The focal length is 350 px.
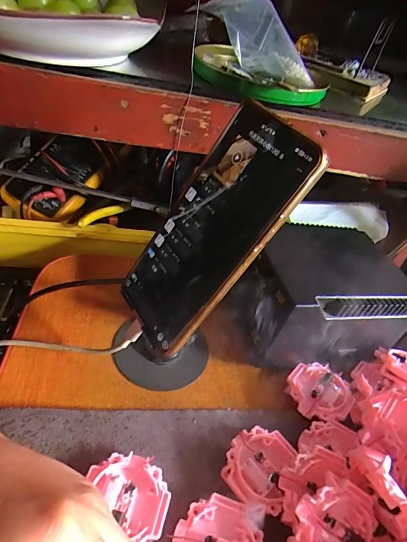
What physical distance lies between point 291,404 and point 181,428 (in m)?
0.095

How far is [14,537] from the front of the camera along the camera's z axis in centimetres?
12.4

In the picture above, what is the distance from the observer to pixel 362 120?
327 millimetres

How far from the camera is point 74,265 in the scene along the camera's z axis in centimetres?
37.1

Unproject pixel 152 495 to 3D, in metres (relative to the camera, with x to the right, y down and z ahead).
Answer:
(-0.031, 0.137, 0.213)

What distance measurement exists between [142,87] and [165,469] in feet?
0.950

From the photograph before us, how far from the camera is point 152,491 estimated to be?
0.214 m

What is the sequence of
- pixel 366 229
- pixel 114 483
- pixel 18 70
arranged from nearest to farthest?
pixel 114 483, pixel 18 70, pixel 366 229

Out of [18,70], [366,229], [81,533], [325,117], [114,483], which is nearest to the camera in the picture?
[81,533]

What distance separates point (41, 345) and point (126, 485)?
0.430ft

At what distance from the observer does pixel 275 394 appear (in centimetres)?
29.7

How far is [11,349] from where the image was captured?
283 millimetres

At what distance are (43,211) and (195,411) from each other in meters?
0.309

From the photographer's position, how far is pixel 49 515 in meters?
0.132

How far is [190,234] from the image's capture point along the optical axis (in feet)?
0.781

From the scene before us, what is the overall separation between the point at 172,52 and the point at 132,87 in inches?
10.28

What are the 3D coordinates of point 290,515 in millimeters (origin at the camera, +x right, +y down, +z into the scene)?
(53, 149, 213)

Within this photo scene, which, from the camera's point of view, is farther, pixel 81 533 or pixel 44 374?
pixel 44 374

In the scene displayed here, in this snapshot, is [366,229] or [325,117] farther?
[366,229]

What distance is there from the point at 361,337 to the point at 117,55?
320 millimetres

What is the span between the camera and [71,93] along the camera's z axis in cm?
27.4

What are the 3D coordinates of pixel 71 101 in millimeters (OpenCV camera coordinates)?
(-105, -135, 276)

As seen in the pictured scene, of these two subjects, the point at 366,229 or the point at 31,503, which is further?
the point at 366,229
